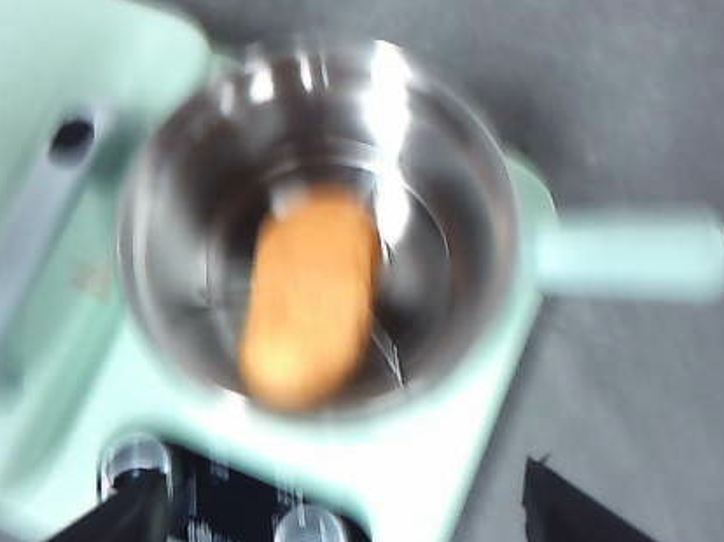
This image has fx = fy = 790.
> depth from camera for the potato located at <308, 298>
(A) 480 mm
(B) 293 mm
B
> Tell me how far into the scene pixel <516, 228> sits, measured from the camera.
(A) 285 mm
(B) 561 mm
A
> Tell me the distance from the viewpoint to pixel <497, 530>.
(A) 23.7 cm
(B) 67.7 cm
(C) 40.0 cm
C
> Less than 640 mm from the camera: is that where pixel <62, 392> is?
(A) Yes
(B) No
A
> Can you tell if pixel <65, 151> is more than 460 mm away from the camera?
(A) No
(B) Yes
A
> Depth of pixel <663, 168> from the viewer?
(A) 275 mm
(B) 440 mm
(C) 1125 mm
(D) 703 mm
B
